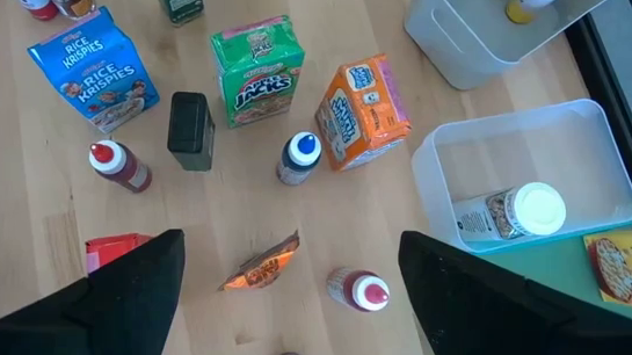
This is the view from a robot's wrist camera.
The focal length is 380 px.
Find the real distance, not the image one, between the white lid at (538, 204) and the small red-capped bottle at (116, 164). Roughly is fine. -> 0.36 m
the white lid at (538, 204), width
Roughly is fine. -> 0.04 m
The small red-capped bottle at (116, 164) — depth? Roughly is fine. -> 0.32 m
